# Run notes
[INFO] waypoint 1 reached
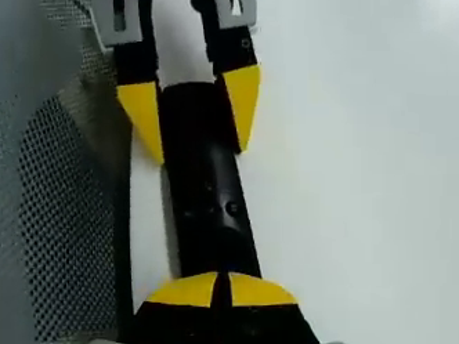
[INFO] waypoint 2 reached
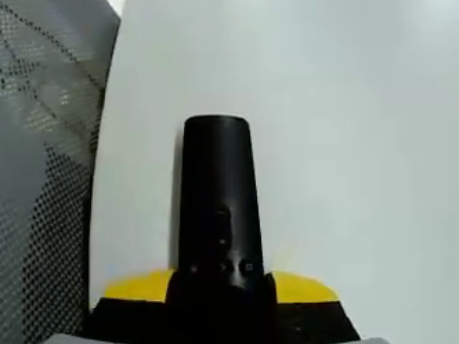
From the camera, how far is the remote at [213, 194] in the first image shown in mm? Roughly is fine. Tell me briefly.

Close to 145 mm.

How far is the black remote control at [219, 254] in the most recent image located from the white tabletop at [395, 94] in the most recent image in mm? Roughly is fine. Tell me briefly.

Around 179 mm.

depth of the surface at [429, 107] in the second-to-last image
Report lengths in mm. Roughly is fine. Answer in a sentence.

Its depth is about 201 mm.

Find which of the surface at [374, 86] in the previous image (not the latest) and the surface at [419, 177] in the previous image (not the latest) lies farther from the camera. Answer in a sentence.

The more distant is the surface at [374, 86] in the previous image (not the latest).

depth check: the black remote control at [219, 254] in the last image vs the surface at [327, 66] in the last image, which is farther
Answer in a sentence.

The surface at [327, 66] in the last image is farther.

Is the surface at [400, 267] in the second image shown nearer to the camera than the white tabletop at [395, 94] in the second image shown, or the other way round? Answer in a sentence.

That would be the surface at [400, 267] in the second image shown.

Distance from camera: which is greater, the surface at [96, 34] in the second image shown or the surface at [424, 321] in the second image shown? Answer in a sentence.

The surface at [96, 34] in the second image shown is farther.

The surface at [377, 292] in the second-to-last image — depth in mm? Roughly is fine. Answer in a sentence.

It's about 142 mm away.

